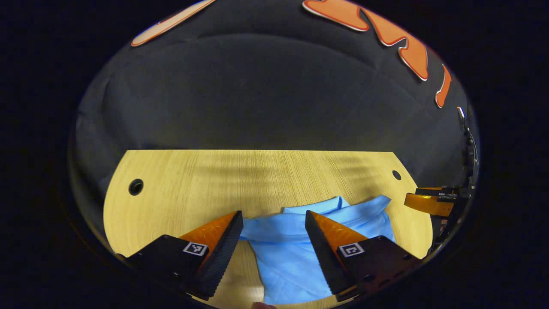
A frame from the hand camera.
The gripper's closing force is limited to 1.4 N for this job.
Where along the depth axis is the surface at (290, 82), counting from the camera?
211 mm.
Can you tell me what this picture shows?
A gripper's two dark jaws with orange edges are reaching toward a piece of blue fabric on a light wooden surface.
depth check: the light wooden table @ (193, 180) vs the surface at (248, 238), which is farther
The light wooden table @ (193, 180).
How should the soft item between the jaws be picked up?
Pinch a fold gently
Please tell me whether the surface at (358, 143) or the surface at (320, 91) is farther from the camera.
The surface at (358, 143).
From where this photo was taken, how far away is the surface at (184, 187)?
261 mm.
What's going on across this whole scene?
A wide, rounded view looks past a pair of black and orange gripper jaws at a folded blue cloth on a pale wood-grained surface. Behind it is a large black area with orange shapes along the top, and the corners of the image are dark.
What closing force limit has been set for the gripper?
The closing force limit is 1.4 N.
